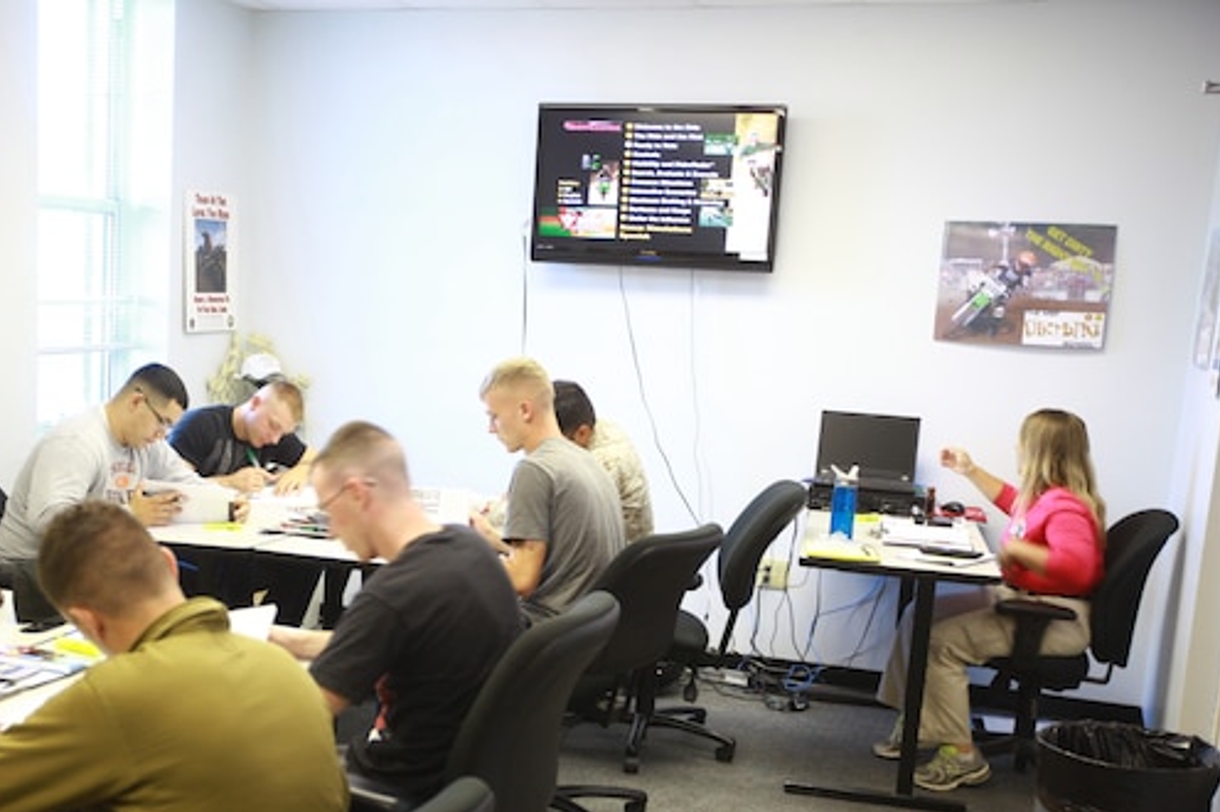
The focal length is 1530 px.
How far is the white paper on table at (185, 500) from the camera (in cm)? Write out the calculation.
Opposite edges: (141, 494), (238, 494)
Actual size ≈ 30.8 cm
Size in the image = 238 − 141 = 97 px
Distance from the camera = focal length × actual size ÷ size in the image = 1530 × 30.8 ÷ 97 = 485.8 cm
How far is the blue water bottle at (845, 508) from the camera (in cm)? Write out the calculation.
Opposite edges: (845, 469), (842, 539)
Actual size ≈ 23.4 cm
Size in the image = √((845 − 842)² + (539 − 469)²) = 70 px
Distance from the camera = focal length × actual size ÷ size in the image = 1530 × 23.4 ÷ 70 = 511.5 cm
